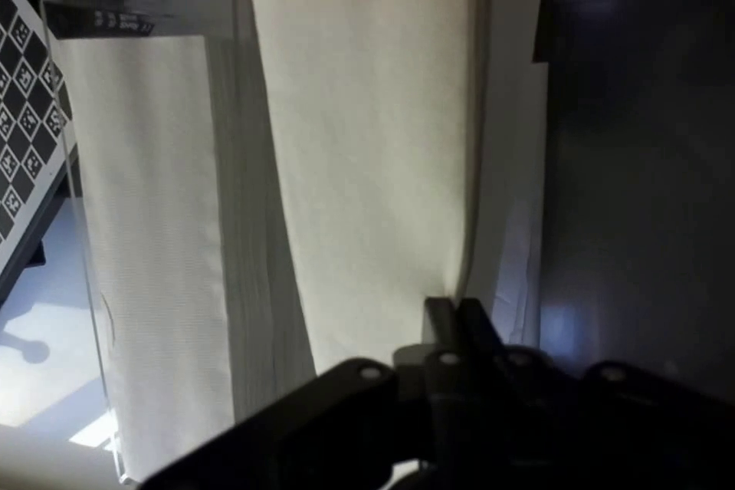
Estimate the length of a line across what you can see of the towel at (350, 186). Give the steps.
Actual span ≈ 6.1 cm
Edges: (280, 186), (474, 186)
Span in pixels = 474 - 280 = 194 px
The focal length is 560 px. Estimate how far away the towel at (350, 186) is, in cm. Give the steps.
Distance from the camera = focal length * actual span / span in pixels = 560 * 6.1 / 194 = 17.6 cm
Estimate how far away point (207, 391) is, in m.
0.279
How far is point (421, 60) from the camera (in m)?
0.148
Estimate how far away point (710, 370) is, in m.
0.526
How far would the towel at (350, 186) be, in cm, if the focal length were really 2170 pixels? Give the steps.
Distance from the camera = focal length * actual span / span in pixels = 2170 * 6.1 / 194 = 68.2 cm
